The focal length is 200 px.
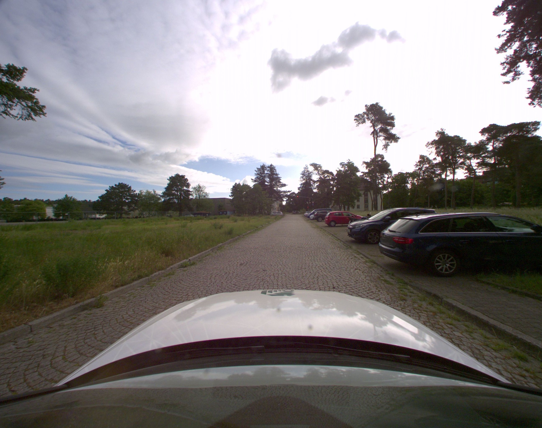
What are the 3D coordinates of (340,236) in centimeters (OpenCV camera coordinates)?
(381, 138, 1185)

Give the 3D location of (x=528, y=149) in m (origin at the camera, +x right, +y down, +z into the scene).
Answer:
(51.72, -12.75, 41.33)

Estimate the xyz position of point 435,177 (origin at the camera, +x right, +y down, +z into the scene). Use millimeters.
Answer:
(56637, -12313, 71354)

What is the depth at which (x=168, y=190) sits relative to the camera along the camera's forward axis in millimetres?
79989

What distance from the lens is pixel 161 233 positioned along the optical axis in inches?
426

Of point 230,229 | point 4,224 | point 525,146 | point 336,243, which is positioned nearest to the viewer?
point 336,243

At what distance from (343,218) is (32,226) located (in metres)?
28.7

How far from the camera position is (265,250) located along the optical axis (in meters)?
7.95

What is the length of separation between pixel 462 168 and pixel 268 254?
66.4 meters

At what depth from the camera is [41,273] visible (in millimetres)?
4422

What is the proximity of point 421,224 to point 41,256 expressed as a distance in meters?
10.2

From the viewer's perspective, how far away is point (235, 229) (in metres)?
14.6

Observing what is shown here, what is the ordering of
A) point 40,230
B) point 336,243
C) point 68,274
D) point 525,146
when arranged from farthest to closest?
1. point 525,146
2. point 40,230
3. point 336,243
4. point 68,274

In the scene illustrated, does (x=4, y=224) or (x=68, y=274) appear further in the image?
(x=4, y=224)

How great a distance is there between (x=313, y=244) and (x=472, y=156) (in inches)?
2488

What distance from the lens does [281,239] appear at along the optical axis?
11.0m

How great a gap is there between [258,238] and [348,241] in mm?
4959

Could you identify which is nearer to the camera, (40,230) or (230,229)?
(230,229)

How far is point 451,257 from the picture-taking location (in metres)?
4.66

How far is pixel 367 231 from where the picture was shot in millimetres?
9373

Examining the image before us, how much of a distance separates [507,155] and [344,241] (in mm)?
55919

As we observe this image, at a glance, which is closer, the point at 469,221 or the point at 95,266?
the point at 95,266

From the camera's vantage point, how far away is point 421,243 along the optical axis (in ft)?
15.8
